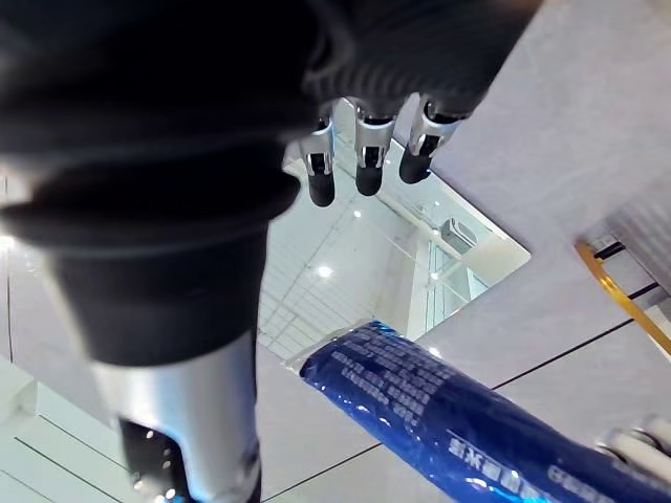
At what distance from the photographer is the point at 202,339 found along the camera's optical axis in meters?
0.066

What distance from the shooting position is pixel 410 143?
155 mm

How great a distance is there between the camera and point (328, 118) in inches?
4.36

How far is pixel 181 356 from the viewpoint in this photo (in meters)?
0.065

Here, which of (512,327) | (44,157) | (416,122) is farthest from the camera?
(512,327)

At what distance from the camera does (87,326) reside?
0.198 ft

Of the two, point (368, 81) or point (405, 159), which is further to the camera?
point (405, 159)

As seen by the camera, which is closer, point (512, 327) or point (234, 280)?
point (234, 280)

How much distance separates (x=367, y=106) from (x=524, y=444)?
0.419 ft

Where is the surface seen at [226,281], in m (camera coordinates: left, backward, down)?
(0.020, -0.063, 0.003)

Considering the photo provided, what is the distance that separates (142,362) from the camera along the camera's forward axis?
6.4cm

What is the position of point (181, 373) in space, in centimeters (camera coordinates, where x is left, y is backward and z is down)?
(3.0, -6.7, 2.3)

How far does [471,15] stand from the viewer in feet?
0.180

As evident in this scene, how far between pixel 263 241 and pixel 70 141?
35 millimetres

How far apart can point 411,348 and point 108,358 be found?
128 mm

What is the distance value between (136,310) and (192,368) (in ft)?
0.057

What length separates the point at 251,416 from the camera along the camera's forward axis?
8.3 centimetres
